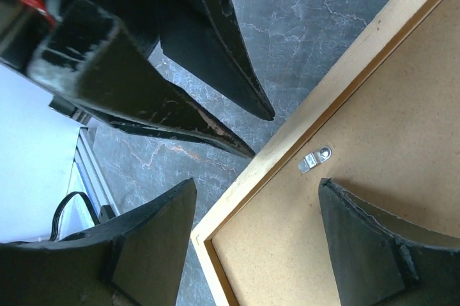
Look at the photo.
- Is the brown backing board located at 427,133 less than 20 cm from where the fingers end?
- yep
- how much do we shift the wrist sideways to center the fingers on the small metal clip located at 320,155
I need it in centimetres. A rough figure will do.
- For the small metal clip located at 320,155: 4 cm right.
